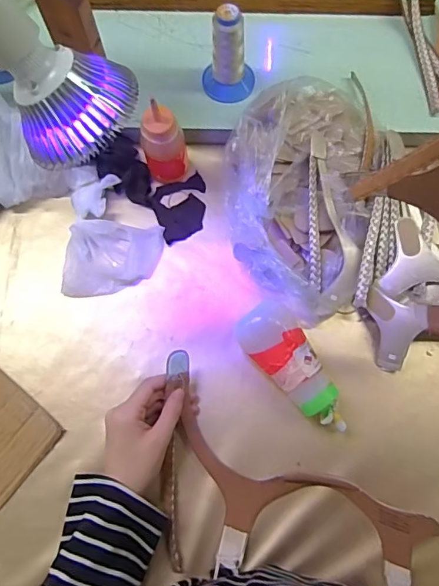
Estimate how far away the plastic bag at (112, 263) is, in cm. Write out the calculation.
Edges: (64, 258), (161, 258)
Real size ≈ 11.7 cm
Size in pixels = 161 - 64 = 97 px
Focal length ≈ 470 px
Distance from the camera = focal length × real size / size in pixels = 470 × 11.7 / 97 = 56.7 cm
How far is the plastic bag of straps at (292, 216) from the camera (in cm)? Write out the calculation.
Edges: (326, 82), (302, 322)
Real size ≈ 28.4 cm
Size in pixels = √((326 - 302)² + (322 - 82)²) = 241 px
Distance from the camera = focal length × real size / size in pixels = 470 × 28.4 / 241 = 55.4 cm
